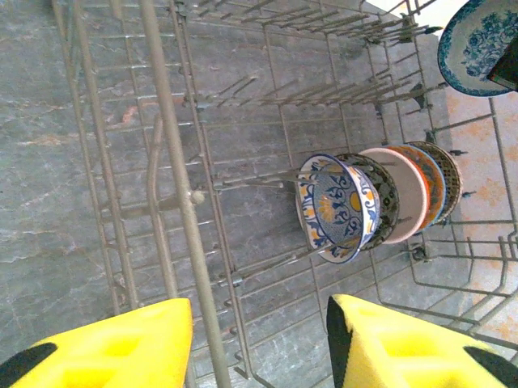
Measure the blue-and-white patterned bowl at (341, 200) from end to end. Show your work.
Actual span: about 11.3 cm
Edge pixels: (334, 158), (346, 261)
Span in pixels = sqrt((346 - 334)^2 + (261 - 158)^2) = 104 px
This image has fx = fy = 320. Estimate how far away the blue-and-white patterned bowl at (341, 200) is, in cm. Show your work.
Distance = focal length * actual span / span in pixels = 320 * 11.3 / 104 = 34.8 cm
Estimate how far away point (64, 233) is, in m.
0.288
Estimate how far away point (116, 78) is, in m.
0.329
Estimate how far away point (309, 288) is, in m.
0.426
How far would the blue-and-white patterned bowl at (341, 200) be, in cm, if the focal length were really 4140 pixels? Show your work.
Distance = focal length * actual span / span in pixels = 4140 * 11.3 / 104 = 449.8 cm
